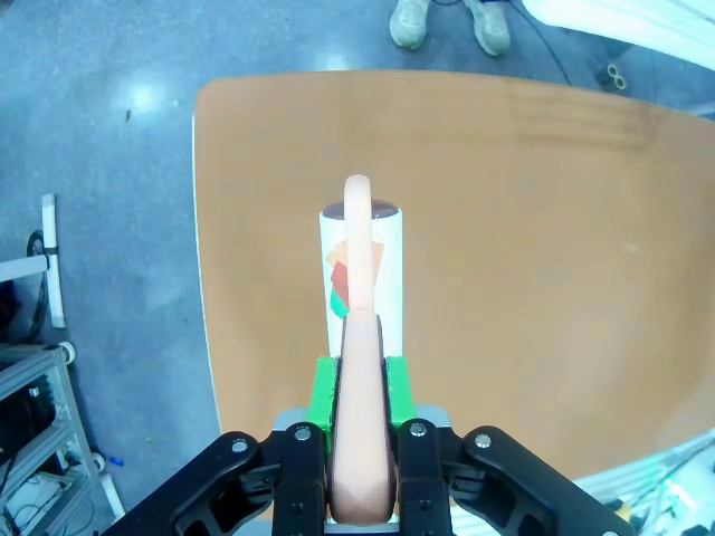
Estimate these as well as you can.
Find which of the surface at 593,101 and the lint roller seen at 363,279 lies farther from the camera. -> The surface at 593,101
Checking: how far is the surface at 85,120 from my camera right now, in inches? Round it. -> 46 inches
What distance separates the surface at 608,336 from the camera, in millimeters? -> 502 millimeters
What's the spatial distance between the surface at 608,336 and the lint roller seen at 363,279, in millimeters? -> 495 millimeters
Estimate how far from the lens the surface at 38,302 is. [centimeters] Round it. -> 126 centimeters
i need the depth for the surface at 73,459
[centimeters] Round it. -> 120 centimeters
